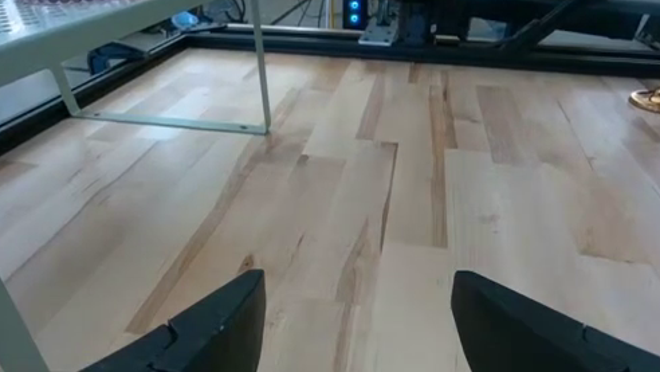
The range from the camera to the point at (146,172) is 381mm.
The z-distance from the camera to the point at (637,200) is 356mm.
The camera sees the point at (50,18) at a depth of 182mm.
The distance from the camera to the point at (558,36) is 748mm.
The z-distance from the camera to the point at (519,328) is 76mm.
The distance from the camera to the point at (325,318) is 245mm.
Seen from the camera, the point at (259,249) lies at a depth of 297mm.
